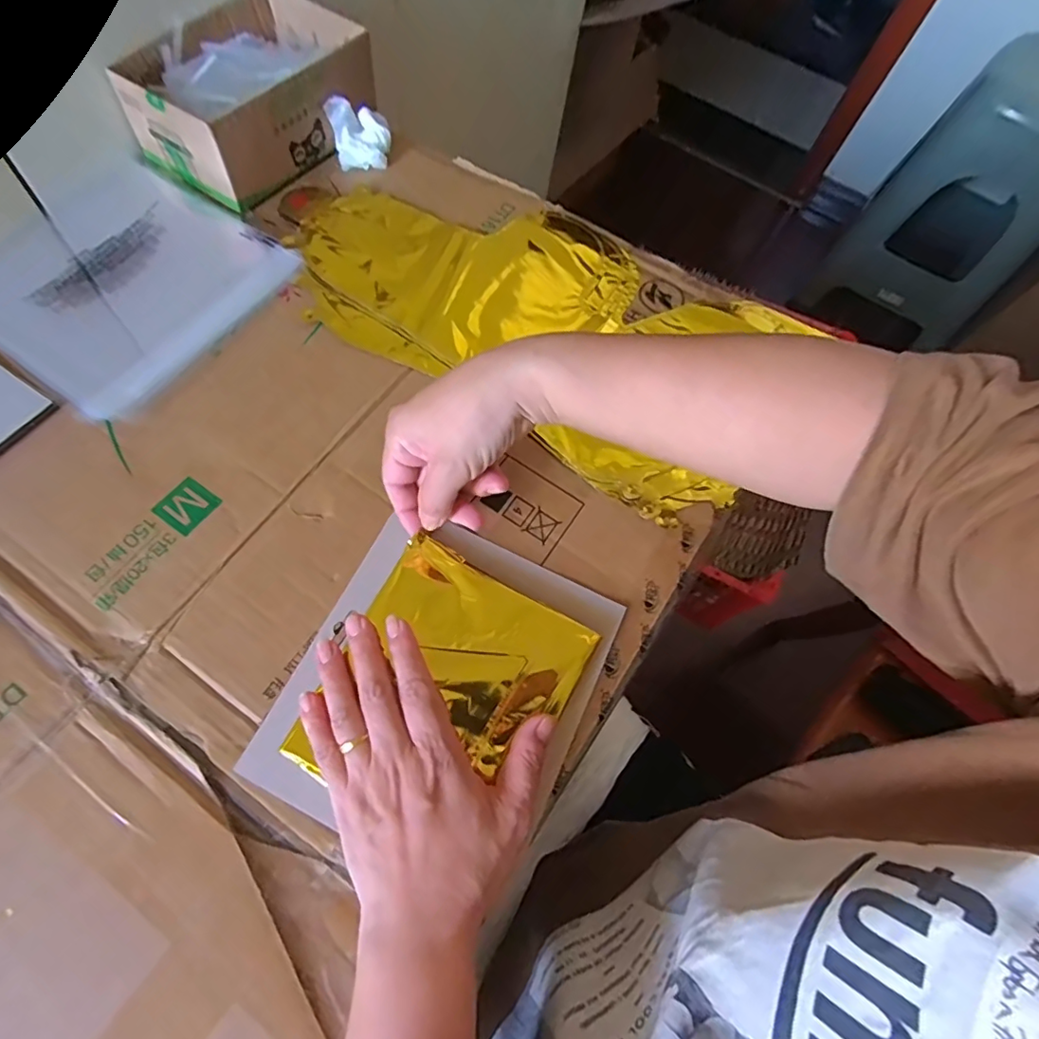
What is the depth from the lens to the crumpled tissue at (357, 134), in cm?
49.0
